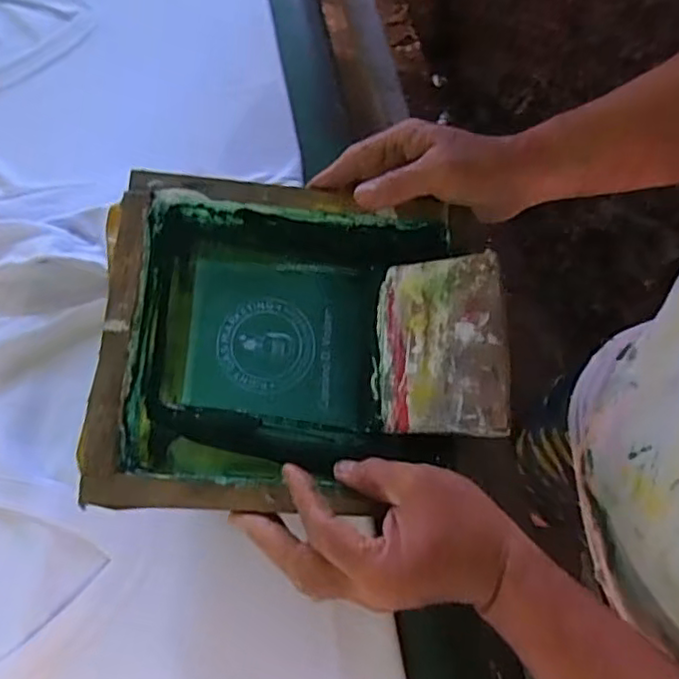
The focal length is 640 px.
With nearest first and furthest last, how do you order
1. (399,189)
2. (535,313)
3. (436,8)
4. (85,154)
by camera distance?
1. (399,189)
2. (85,154)
3. (535,313)
4. (436,8)

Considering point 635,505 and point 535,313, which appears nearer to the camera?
point 635,505

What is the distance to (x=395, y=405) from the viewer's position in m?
0.463

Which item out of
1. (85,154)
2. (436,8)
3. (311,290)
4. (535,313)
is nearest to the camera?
(311,290)

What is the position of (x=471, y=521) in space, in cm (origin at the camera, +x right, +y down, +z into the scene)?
(8.0, 11.0, 39.9)

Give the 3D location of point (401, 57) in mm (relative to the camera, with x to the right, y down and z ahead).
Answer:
(185, -844, 1850)

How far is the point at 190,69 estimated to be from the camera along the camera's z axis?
648 millimetres

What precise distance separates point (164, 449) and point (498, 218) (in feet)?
1.002

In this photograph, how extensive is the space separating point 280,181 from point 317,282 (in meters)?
0.149

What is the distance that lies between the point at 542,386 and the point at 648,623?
971 mm

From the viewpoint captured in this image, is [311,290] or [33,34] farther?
[33,34]

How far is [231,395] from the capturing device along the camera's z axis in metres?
0.474

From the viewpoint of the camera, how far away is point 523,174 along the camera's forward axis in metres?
0.454

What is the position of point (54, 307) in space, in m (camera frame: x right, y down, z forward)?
(-0.249, -0.029, 0.553)

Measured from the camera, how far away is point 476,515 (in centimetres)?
40.2

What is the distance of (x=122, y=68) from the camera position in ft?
2.137

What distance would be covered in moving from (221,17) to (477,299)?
0.438m

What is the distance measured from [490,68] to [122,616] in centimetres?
138.4

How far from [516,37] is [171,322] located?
1.139 m

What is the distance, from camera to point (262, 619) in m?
0.499

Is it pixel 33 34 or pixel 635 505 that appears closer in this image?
pixel 635 505

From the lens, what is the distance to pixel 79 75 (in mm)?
649

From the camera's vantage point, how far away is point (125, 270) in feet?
1.458
